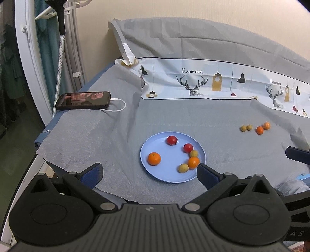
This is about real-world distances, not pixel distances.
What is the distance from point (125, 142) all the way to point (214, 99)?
55.0 cm

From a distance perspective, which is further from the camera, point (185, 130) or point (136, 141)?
point (185, 130)

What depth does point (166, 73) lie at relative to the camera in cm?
76.7

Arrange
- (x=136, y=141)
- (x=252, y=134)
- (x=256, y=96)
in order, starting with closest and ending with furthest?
(x=136, y=141) < (x=252, y=134) < (x=256, y=96)

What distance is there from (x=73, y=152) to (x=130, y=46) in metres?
0.670

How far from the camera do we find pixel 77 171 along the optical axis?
0.251 meters

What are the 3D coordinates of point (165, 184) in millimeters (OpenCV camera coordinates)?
(41, 150, 372)

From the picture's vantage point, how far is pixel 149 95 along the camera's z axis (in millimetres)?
763

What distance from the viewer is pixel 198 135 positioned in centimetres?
53.0

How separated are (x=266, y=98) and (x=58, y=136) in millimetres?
1107

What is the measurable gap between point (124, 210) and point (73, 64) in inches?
37.50

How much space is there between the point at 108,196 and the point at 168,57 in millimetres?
721

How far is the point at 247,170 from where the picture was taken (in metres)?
0.393

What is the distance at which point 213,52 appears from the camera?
26.70 inches

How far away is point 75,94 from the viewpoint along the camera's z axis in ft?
1.294

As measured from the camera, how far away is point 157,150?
46.1cm

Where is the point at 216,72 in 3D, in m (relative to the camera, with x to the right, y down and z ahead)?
(0.382, -0.333, 0.735)

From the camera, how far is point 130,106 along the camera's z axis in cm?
51.6

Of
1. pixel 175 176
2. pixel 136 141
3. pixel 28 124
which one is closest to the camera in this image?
pixel 175 176

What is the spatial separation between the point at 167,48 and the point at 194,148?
1.831 ft

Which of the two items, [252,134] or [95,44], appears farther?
[95,44]

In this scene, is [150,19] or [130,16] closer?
[150,19]

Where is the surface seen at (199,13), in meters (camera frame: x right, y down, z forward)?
(0.311, -0.750, 0.669)
